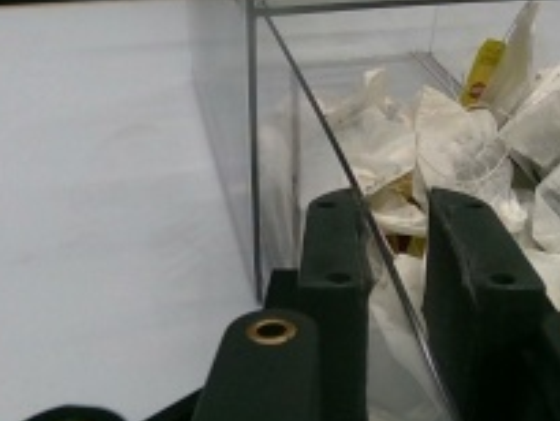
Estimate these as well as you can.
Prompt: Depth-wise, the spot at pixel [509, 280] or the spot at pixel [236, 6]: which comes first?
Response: the spot at pixel [509, 280]

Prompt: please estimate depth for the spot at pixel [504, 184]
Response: roughly 17.6 centimeters

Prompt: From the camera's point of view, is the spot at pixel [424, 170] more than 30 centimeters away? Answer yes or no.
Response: no

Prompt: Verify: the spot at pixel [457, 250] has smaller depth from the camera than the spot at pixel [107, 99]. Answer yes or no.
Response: yes

